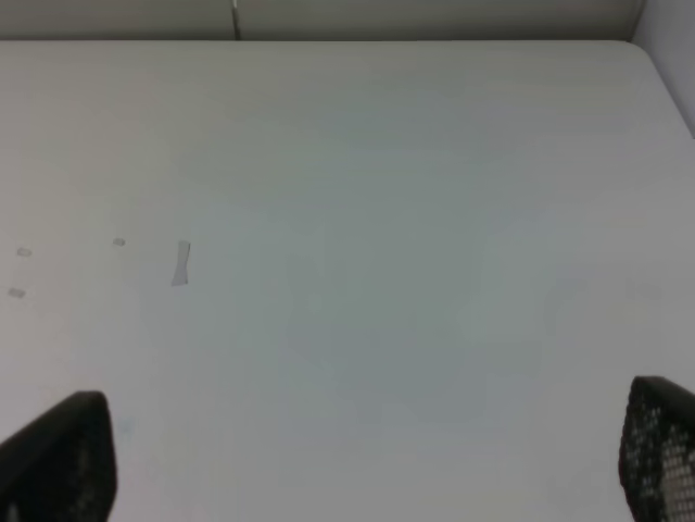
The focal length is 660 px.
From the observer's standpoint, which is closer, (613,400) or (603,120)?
(613,400)

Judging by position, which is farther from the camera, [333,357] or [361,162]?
[361,162]

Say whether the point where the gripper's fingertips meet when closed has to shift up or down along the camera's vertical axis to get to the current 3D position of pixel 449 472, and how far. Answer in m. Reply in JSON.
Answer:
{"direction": "down", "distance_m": 0.092}

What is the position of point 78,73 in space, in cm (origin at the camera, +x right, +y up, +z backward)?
(-24.5, 17.0, -60.5)

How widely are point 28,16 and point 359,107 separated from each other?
1.043 feet

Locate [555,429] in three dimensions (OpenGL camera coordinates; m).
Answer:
(0.125, -0.102, -0.405)

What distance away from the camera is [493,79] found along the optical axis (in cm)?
62.7

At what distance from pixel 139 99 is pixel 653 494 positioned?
0.557 meters

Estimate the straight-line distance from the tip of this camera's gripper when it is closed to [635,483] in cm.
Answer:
5.2

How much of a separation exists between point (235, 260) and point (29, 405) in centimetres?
15.9

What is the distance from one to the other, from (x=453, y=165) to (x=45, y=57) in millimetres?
389

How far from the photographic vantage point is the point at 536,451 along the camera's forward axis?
1.296 ft

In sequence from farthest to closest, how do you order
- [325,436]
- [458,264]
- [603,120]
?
[603,120] → [458,264] → [325,436]

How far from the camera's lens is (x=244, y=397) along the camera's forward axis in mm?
409

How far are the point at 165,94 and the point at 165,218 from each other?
15.1 centimetres

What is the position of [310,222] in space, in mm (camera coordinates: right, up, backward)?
(-30, 30, -503)

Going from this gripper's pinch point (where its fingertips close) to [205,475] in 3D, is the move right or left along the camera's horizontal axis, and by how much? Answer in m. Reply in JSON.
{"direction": "left", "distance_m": 0.084}

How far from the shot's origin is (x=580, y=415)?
1.349ft

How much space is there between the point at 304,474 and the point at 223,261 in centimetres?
16.8

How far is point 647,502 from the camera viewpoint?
4.70 inches

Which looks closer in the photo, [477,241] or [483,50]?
[477,241]

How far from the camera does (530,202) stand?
52.7cm

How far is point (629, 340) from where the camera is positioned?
44.8cm

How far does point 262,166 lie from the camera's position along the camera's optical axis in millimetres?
540

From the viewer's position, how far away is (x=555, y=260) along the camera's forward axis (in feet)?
1.606

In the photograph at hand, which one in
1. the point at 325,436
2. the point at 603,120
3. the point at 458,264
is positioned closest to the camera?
the point at 325,436

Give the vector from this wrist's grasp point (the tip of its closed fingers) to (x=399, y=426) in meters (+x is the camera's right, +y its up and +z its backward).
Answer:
(0.027, -0.070, -0.281)
